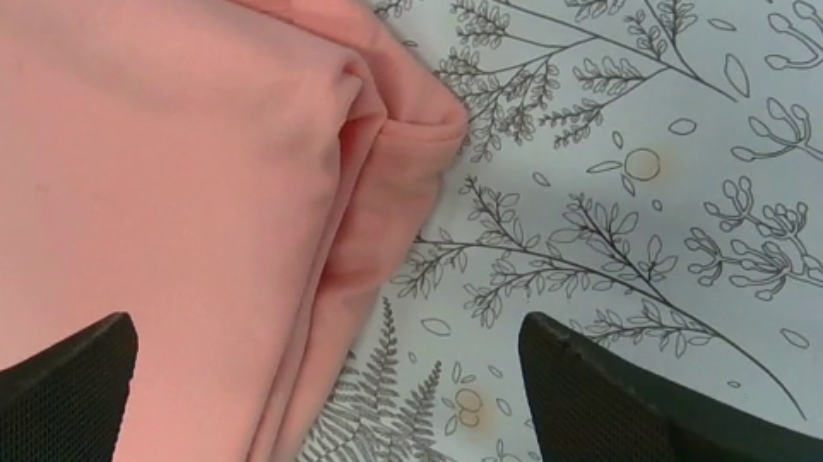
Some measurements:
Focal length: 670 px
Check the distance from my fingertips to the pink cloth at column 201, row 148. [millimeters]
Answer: 97
